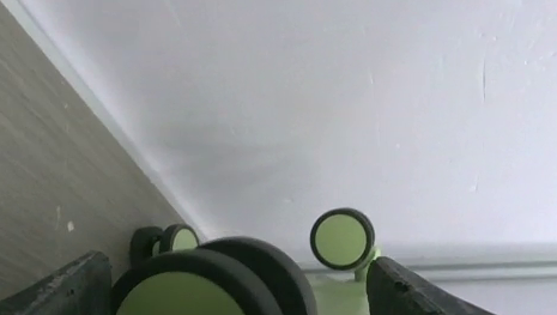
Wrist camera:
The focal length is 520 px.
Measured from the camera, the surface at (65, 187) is 0.39 meters away.
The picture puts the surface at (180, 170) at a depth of 0.57 meters.
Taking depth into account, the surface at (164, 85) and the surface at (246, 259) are 0.33 meters apart.
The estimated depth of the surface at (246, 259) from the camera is 0.16 meters.
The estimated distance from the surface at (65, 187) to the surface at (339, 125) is 0.25 meters.
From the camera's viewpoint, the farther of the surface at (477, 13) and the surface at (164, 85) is the surface at (164, 85).
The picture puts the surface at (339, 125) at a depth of 0.50 meters.
